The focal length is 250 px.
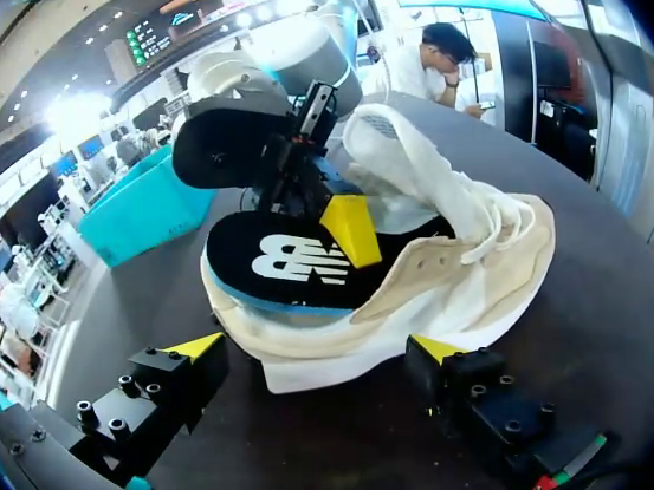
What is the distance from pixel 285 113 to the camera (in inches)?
6.49

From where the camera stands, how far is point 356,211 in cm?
13.2

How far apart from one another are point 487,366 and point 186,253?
0.413 metres

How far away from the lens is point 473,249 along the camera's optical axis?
119 mm

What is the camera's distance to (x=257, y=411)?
162mm

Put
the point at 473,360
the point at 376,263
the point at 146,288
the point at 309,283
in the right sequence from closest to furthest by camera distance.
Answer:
the point at 473,360 < the point at 309,283 < the point at 376,263 < the point at 146,288

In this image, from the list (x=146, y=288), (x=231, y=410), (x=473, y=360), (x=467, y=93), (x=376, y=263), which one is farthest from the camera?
(x=467, y=93)

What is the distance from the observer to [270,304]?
0.332 ft

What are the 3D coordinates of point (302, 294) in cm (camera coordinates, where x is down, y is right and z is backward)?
(2.2, -1.1, -10.8)

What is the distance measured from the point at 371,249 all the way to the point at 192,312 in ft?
0.787

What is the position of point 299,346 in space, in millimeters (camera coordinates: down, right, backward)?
(54, -14, -124)

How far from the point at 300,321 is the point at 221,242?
56 mm

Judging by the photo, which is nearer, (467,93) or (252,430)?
(252,430)

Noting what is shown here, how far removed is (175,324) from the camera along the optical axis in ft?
0.834

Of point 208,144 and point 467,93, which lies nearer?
point 208,144

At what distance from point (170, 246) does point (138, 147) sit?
6508 mm

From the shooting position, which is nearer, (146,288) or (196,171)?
(196,171)

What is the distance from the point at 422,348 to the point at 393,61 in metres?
1.248

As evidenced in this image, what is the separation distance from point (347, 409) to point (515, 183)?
1.128ft

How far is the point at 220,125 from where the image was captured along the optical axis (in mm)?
139

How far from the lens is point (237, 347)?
212 millimetres

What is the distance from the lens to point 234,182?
17.2 centimetres

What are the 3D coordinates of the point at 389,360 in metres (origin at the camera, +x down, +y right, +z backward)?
(0.088, 0.048, -0.171)
